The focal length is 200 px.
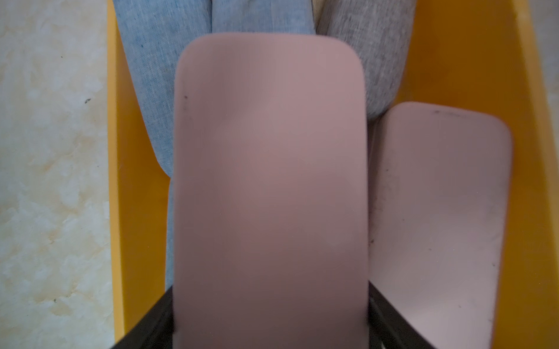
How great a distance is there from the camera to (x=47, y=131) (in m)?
0.223

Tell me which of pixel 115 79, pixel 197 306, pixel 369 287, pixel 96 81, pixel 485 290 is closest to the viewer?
pixel 197 306

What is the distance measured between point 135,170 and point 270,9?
0.440ft

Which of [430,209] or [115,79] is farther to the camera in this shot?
[115,79]

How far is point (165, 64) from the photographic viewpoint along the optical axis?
4.80 inches

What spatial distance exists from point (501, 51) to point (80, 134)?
371 mm

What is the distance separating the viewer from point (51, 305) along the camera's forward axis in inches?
8.34

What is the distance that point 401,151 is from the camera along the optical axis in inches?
4.66

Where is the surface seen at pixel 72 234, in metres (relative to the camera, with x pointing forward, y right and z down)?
(0.213, -0.230, 0.063)

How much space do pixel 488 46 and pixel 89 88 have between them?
362 millimetres

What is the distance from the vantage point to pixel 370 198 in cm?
11.9

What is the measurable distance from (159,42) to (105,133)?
15.6 centimetres

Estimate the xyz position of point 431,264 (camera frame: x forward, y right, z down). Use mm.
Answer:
(114, 84, 46)

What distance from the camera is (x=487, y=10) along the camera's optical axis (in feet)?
0.392

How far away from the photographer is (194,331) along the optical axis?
0.224 ft

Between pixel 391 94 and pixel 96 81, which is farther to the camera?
pixel 96 81

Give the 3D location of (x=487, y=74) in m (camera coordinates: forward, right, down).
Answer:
(0.124, 0.127, -0.057)

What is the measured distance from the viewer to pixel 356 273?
0.237 ft

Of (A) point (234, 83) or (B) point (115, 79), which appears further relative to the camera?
(B) point (115, 79)

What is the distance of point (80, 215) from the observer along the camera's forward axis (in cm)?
21.3

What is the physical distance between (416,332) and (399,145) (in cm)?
8.6

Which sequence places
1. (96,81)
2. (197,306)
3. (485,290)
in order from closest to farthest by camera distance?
(197,306) → (485,290) → (96,81)

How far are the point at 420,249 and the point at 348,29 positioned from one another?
0.126 metres
